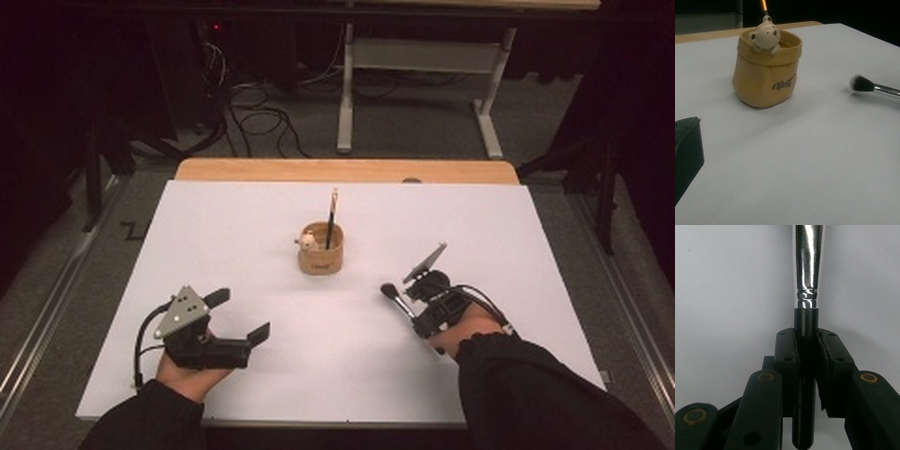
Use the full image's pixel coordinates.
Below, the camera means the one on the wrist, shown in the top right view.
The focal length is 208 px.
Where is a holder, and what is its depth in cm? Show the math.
Pixel: (766, 72)
Edge pixels: (758, 107), (774, 23)
Apparent size = √((774 − 758)² + (107 − 23)²) = 86 px
Physical size ≈ 9.7 cm
Depth = focal length × physical size ÷ apparent size = 208 × 9.7 ÷ 86 = 23.5 cm
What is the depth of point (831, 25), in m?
0.633
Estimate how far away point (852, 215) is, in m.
0.169
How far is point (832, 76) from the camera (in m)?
0.360
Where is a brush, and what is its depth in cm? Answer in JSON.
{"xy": [871, 87], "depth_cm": 30.4}
